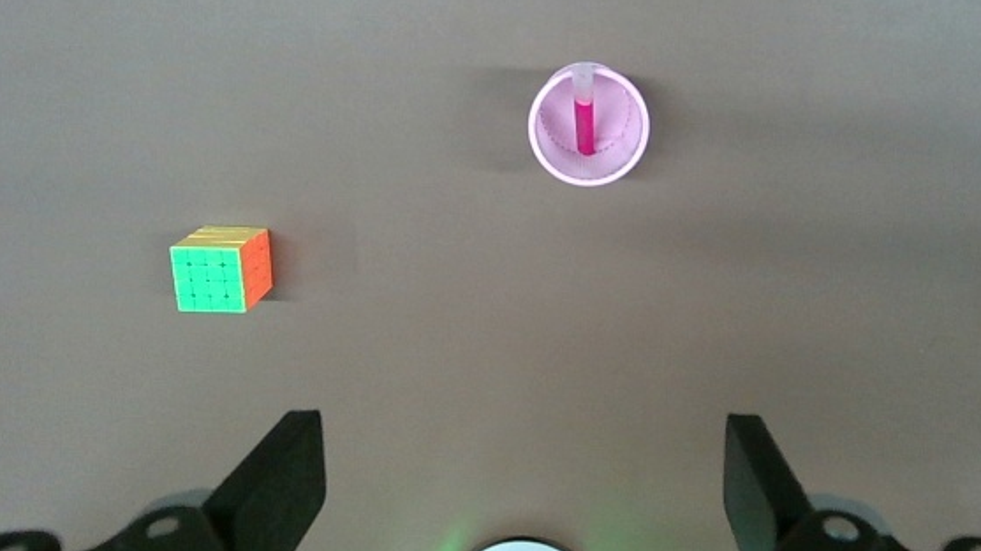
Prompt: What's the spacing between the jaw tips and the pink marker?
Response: 35.6 cm from the fingertips.

